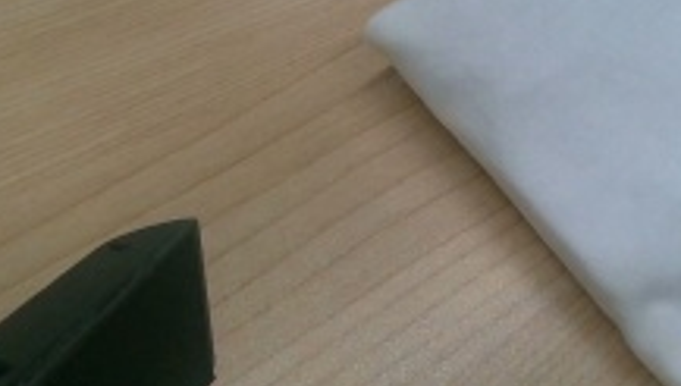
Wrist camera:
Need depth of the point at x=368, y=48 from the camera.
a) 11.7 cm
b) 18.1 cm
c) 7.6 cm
b
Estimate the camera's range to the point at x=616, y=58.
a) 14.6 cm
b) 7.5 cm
a
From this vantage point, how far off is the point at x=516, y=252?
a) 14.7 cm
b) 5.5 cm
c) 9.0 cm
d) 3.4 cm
a
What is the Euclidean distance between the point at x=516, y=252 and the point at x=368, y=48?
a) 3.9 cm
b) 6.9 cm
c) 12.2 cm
b
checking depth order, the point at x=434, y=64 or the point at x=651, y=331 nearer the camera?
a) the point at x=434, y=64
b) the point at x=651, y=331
b
